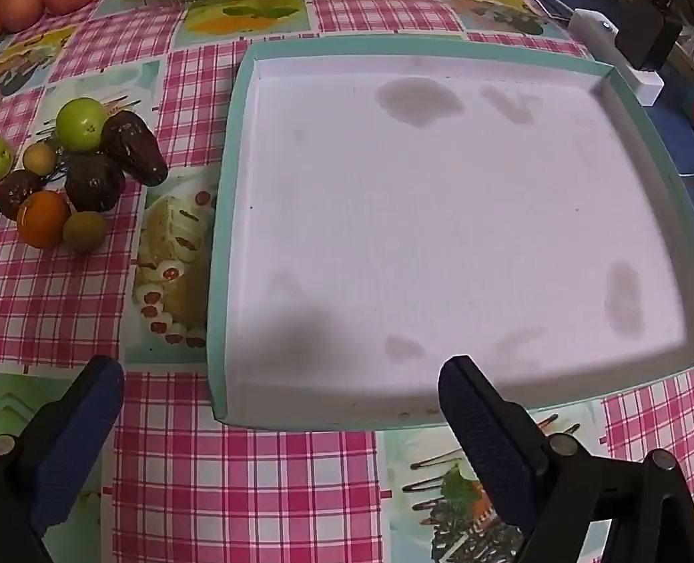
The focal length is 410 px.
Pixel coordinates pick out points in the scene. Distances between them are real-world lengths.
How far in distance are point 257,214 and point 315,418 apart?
0.359 feet

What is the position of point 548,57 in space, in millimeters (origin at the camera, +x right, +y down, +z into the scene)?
(160, -161, 249)

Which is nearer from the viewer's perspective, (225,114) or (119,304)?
(119,304)

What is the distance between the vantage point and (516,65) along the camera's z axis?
256 millimetres

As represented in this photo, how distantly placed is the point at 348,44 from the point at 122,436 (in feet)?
0.881

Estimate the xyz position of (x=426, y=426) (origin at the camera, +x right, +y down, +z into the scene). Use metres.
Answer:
(0.037, 0.064, 0.172)

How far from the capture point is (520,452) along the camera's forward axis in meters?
0.072

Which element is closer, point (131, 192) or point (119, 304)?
point (119, 304)

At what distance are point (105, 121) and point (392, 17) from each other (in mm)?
243

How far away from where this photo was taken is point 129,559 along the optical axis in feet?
0.452

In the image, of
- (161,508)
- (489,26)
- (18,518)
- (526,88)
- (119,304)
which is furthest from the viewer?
(489,26)

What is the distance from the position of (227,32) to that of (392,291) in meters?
0.249

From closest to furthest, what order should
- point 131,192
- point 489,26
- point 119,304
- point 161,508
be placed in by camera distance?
1. point 161,508
2. point 119,304
3. point 131,192
4. point 489,26

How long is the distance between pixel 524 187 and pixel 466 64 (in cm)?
10.2

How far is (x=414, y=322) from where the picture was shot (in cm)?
19.4

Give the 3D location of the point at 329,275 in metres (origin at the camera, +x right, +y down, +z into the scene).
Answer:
(-0.008, -0.003, 0.201)

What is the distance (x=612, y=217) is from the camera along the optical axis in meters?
0.224

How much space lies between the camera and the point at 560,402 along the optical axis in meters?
0.176

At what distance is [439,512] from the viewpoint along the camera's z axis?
0.160 m

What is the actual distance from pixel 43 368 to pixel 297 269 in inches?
5.90

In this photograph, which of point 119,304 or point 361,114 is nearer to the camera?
point 119,304

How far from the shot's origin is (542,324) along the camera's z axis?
0.196 m

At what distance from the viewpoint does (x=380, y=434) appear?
17.5 centimetres
